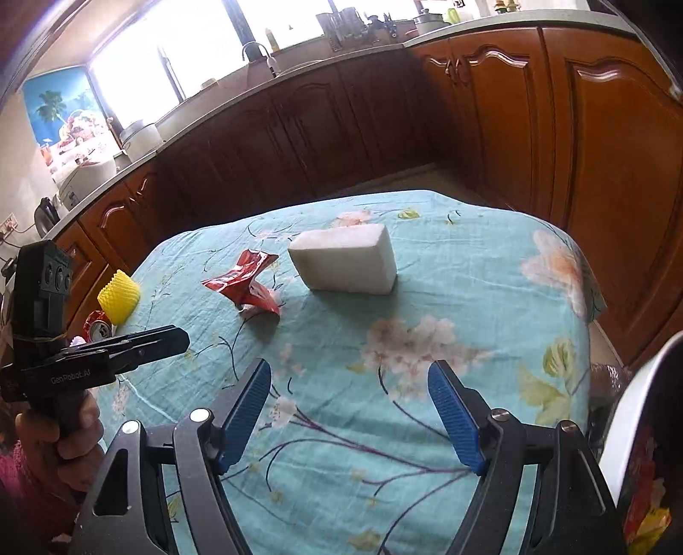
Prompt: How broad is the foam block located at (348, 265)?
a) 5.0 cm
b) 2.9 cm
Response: a

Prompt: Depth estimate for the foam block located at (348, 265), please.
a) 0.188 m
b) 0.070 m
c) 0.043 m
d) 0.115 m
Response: a

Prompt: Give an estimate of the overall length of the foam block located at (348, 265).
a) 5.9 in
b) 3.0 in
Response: b

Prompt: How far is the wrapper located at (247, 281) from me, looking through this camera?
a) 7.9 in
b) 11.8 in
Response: a

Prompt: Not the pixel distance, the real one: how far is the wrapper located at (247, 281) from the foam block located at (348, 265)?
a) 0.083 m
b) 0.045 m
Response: a

